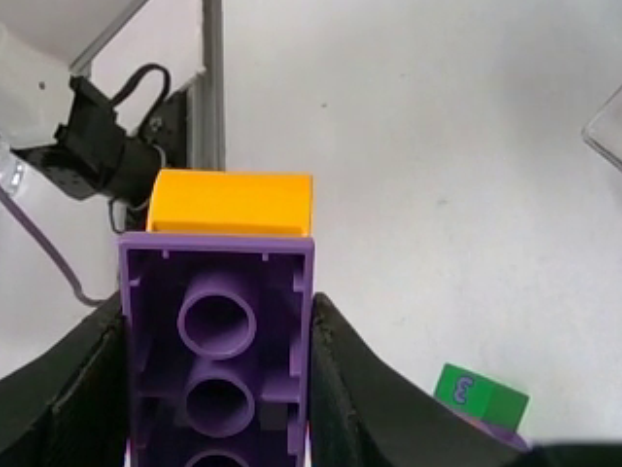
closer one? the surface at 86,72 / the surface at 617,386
the surface at 617,386

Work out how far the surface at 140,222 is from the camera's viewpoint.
about 723 millimetres

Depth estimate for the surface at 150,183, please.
about 699 millimetres

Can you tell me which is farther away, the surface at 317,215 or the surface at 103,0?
the surface at 103,0

